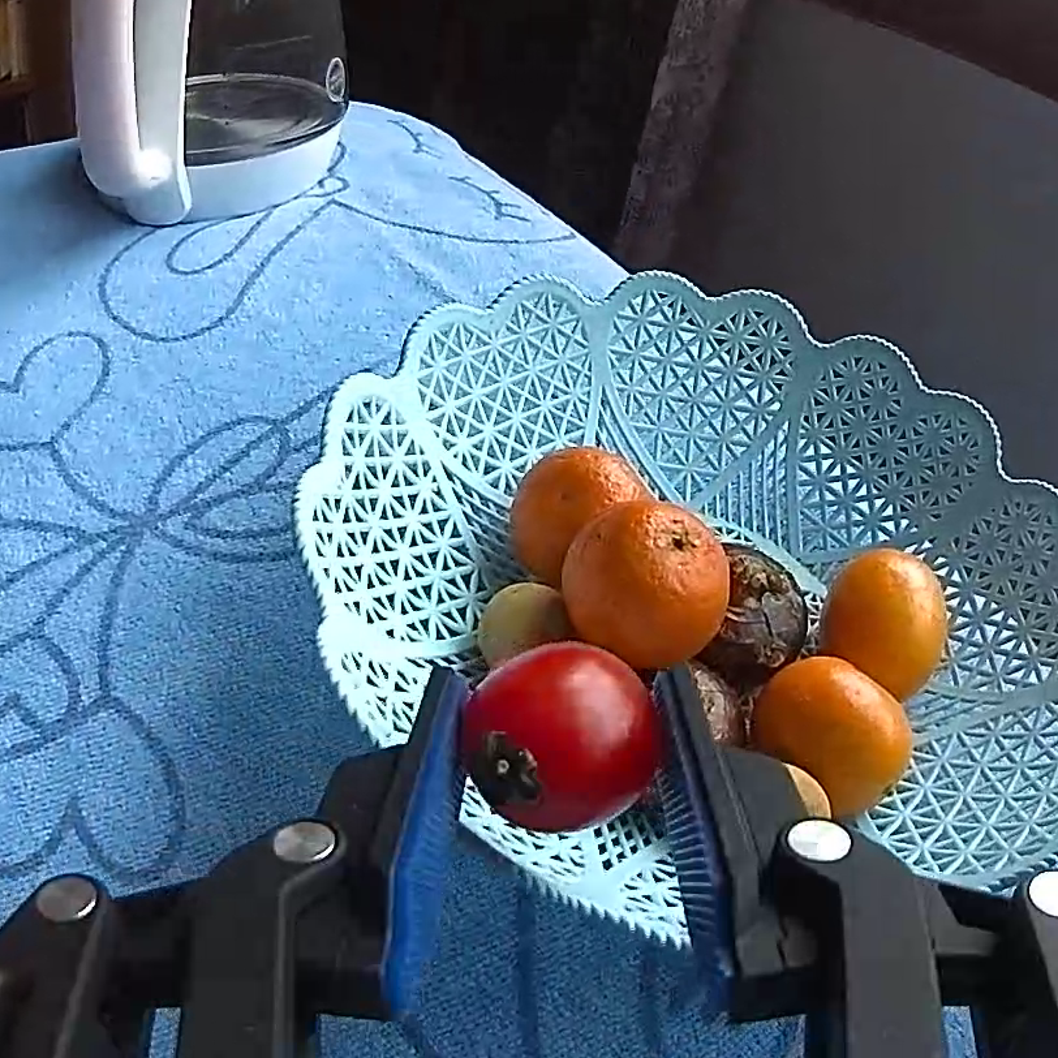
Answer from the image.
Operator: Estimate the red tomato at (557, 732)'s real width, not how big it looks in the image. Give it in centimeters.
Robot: roughly 3 centimeters
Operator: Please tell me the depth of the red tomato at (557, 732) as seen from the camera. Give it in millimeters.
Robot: roughly 104 millimeters
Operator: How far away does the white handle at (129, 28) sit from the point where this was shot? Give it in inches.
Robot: roughly 10 inches
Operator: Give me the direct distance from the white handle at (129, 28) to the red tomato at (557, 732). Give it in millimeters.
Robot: roughly 307 millimeters
